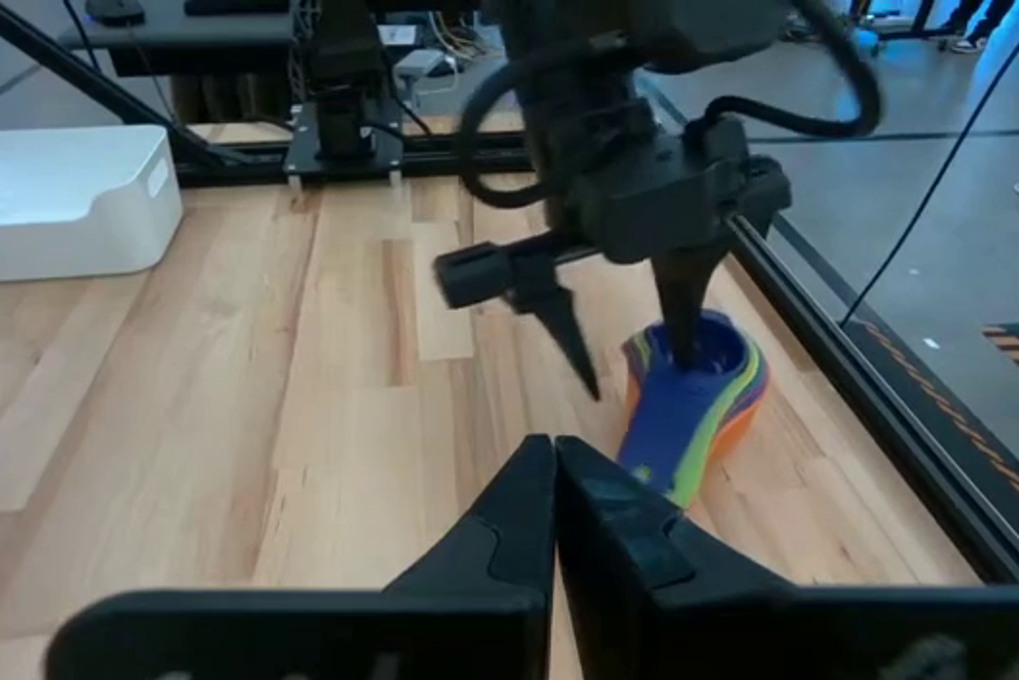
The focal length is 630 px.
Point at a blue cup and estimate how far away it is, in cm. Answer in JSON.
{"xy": [692, 401], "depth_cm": 33.3}
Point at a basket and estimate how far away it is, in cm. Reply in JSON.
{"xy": [35, 193], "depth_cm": 57.9}
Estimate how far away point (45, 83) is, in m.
0.67
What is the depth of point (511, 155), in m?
0.71
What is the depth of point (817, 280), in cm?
205.0
